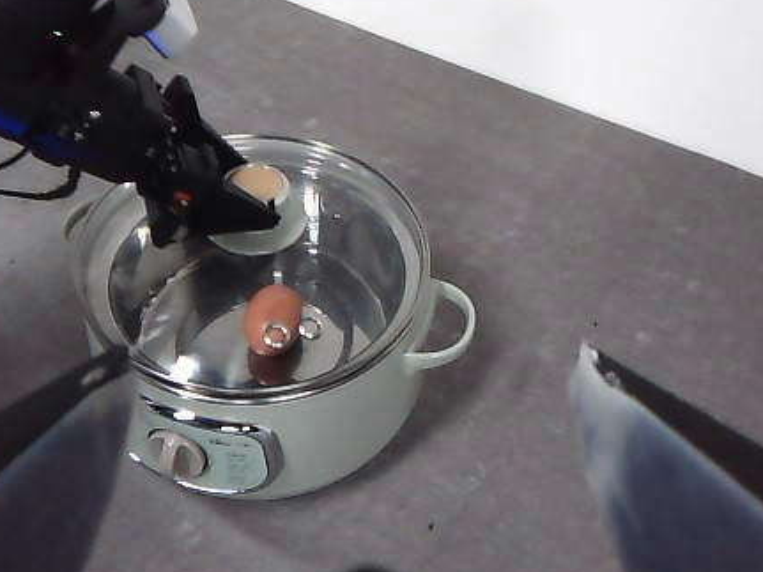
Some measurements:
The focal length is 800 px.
For alignment with the pot near (308, 445), the direction of travel is left.
Measured sideways from the fingers, the position of the brown egg near (275, 316) is 5.7 centimeters left.
To be level with the brown egg near (275, 316), the gripper must still advance 38.5 centimeters.
